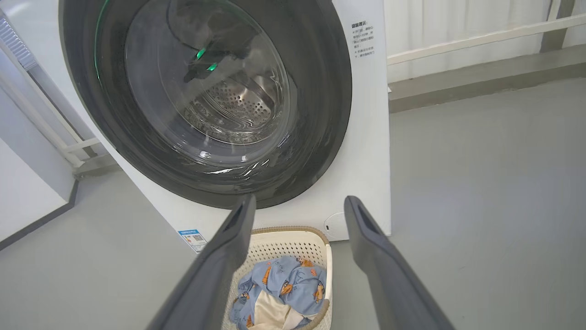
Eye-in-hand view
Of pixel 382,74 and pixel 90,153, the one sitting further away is pixel 90,153.
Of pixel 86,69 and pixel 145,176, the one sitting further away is pixel 145,176.
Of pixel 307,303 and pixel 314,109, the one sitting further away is pixel 307,303.
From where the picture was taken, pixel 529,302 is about 0.390 m away.
